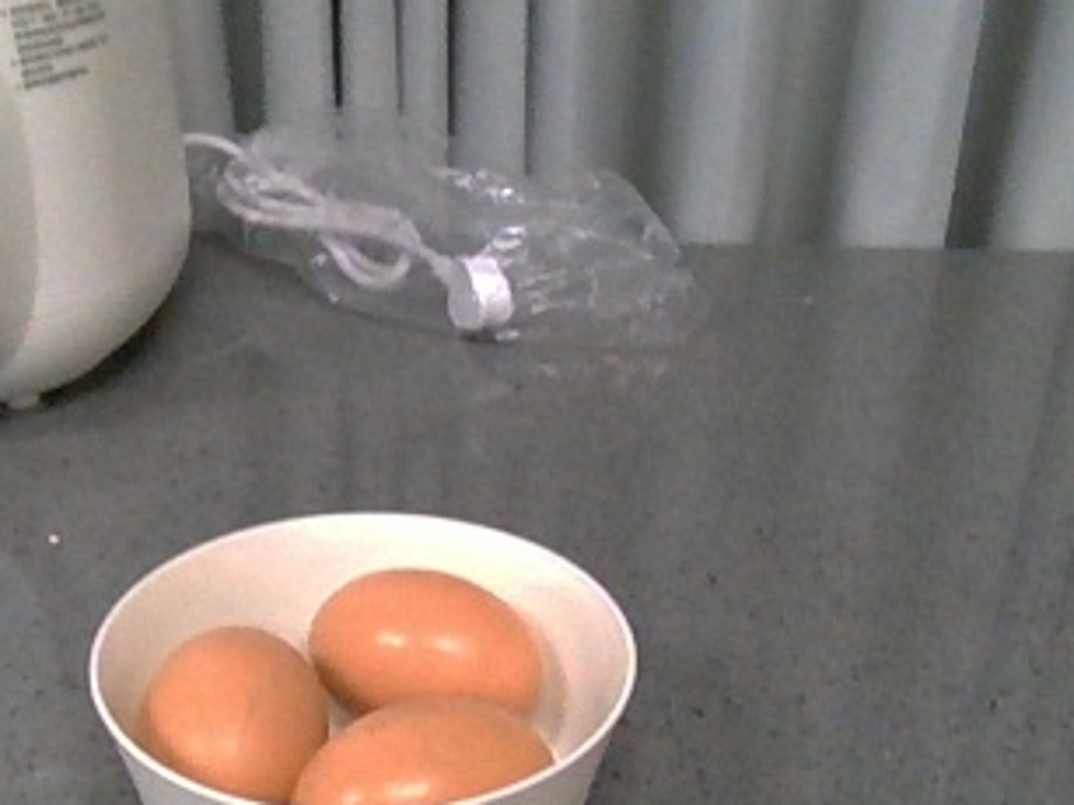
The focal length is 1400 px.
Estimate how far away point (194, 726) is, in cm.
29.3
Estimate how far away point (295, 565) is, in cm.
35.0
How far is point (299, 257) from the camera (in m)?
0.653
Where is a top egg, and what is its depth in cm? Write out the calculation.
Location: (400, 635)
Edge pixels: (309, 638), (536, 643)
Size in the image = sqrt((536 - 309)^2 + (643 - 638)^2) = 227 px
True size: about 5.4 cm
Depth = focal length * true size / size in the image = 1400 * 5.4 / 227 = 33.3 cm
